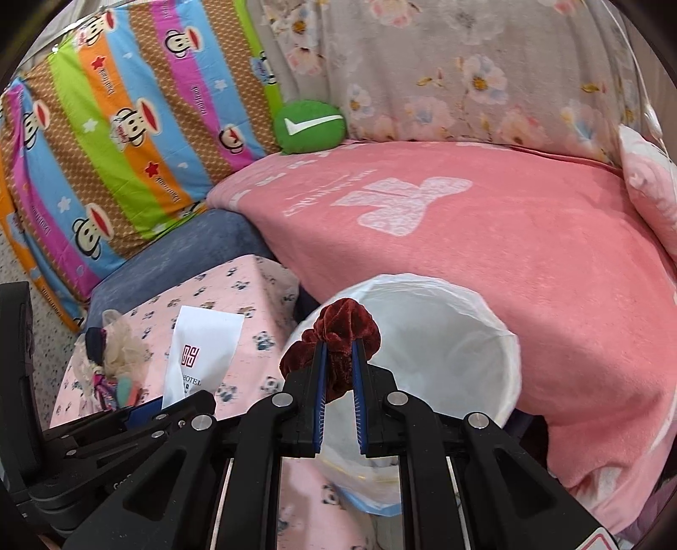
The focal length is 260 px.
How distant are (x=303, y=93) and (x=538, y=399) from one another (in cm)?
146.2

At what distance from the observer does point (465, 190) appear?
462mm

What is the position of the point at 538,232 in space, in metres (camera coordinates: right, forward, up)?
(0.304, 0.313, 0.079)

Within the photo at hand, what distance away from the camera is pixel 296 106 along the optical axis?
42.42 inches

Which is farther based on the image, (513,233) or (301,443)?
(513,233)

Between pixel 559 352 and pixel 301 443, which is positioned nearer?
pixel 301 443

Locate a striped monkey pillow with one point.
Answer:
(127,126)

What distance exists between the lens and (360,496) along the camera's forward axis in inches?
7.31

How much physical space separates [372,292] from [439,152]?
622 millimetres

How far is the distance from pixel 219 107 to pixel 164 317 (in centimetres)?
96.7

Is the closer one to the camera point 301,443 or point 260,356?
point 301,443

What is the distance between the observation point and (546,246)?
28.7cm

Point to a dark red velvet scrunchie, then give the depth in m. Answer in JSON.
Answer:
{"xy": [338, 334], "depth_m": 0.121}

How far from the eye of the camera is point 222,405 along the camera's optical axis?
267mm

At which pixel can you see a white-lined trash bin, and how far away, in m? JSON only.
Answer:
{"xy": [444, 339], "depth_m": 0.337}

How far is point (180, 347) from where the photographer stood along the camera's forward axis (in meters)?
0.160

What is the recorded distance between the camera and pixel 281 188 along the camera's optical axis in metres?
0.743

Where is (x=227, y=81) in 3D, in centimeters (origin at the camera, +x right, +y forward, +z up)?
(-50.6, 83.4, 91.7)

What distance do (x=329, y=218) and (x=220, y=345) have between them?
367 mm

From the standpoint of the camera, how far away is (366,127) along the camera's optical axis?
3.376ft
